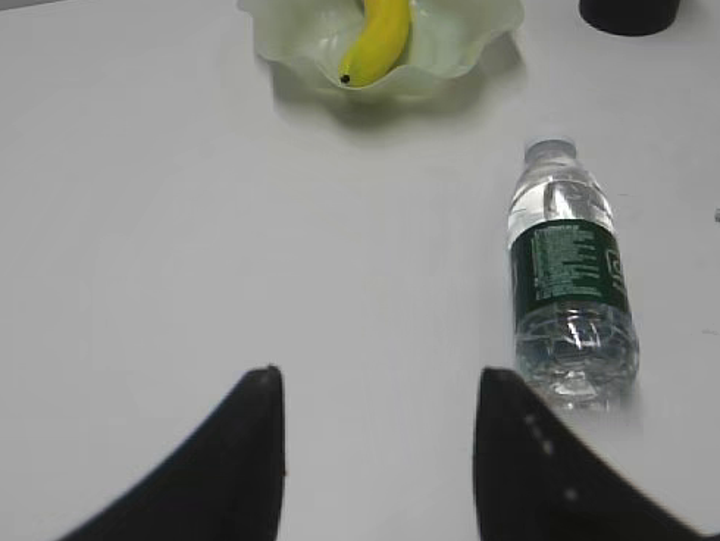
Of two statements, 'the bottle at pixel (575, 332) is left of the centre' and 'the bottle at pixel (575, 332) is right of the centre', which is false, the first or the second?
the first
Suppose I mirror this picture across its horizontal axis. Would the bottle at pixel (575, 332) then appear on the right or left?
right
